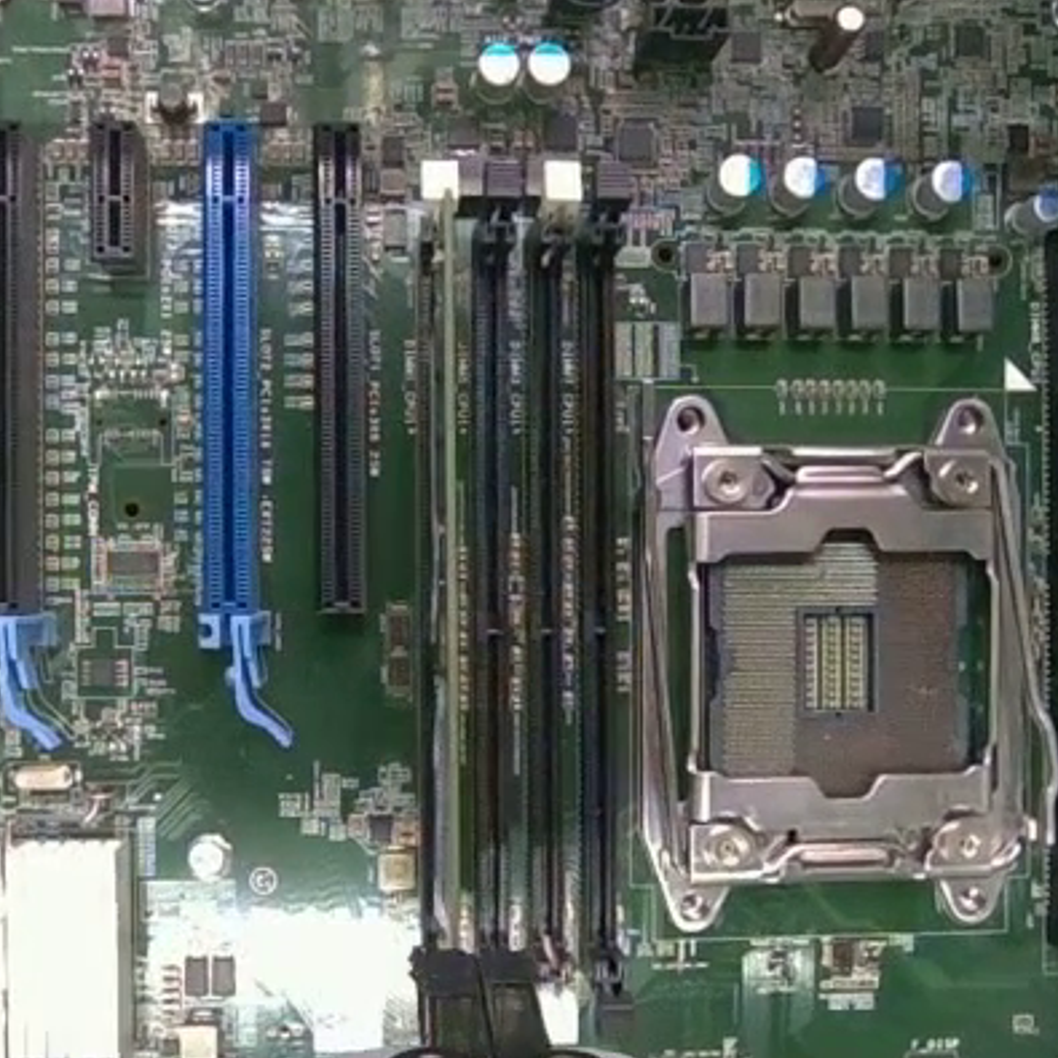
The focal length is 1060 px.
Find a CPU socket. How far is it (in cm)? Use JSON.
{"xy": [842, 713], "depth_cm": 20.5}
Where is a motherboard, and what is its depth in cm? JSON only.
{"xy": [295, 462], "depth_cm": 20.3}
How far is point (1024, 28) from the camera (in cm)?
21.0
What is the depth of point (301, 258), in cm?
20.3
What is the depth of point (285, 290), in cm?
20.3
